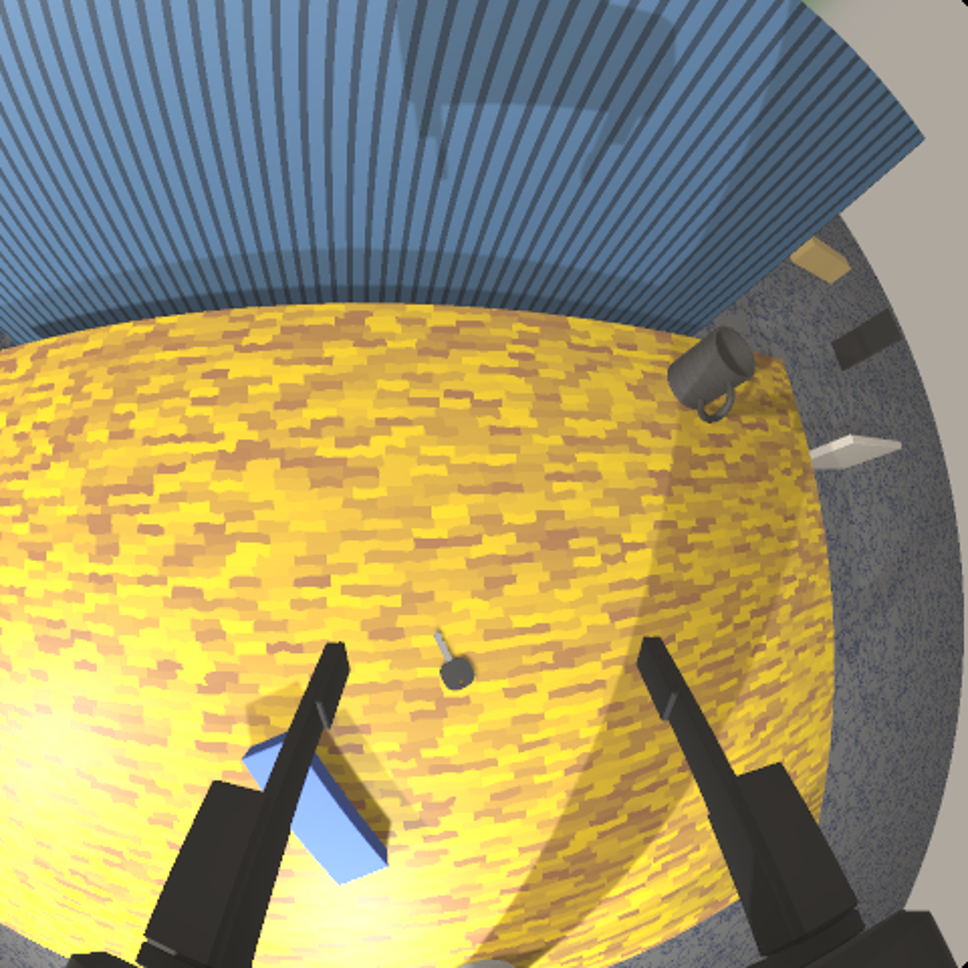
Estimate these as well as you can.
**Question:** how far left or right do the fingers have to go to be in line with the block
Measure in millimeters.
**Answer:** 127 millimeters left

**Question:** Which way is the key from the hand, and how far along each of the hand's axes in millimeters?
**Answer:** 23 millimeters left / 166 millimeters down / 175 millimeters forward

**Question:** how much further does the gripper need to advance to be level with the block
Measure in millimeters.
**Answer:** approximately 60 millimeters

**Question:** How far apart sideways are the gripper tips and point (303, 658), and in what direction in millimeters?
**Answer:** 149 millimeters left

